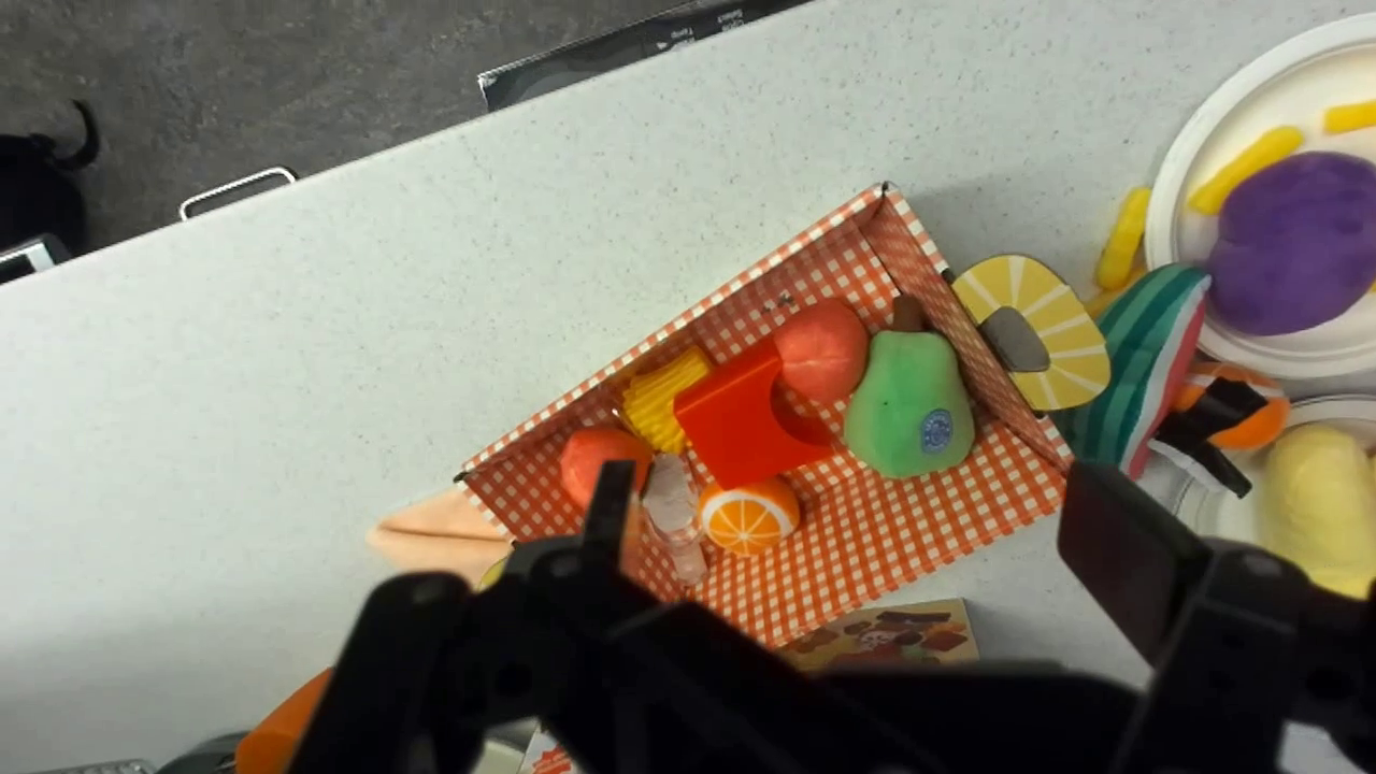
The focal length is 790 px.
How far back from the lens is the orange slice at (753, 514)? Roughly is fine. The camera is 46 centimetres from the orange slice at (753, 514).
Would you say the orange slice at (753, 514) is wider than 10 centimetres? no
